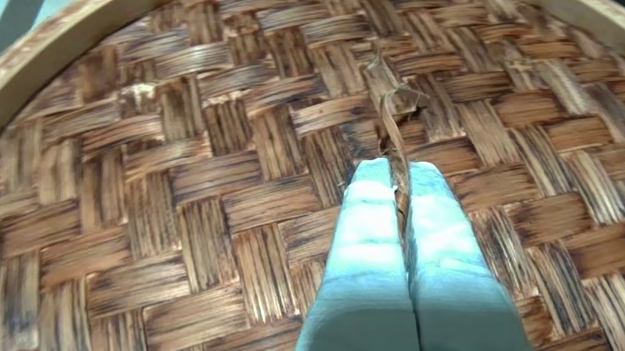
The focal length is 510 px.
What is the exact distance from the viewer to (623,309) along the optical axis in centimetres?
14.1

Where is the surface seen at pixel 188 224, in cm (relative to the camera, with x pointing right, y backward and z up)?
(-3.6, -15.3, -1.5)

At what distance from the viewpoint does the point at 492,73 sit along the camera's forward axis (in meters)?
0.18

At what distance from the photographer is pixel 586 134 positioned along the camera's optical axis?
0.17 meters

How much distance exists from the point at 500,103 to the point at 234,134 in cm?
9.2

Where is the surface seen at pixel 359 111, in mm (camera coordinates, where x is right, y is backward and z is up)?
(17, -176, 22)

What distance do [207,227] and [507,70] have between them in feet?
0.39

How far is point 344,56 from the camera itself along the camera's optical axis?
0.615 ft

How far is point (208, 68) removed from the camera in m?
0.18

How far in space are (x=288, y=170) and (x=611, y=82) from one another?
118mm

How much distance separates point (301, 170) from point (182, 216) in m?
0.04

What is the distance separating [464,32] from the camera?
18.9cm

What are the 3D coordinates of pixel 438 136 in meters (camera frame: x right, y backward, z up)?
(0.043, -0.170, 0.013)

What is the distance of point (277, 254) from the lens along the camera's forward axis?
14.6 cm

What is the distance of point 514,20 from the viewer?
190mm

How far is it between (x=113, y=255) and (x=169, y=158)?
0.114ft

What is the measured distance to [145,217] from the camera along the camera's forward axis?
6.10 inches
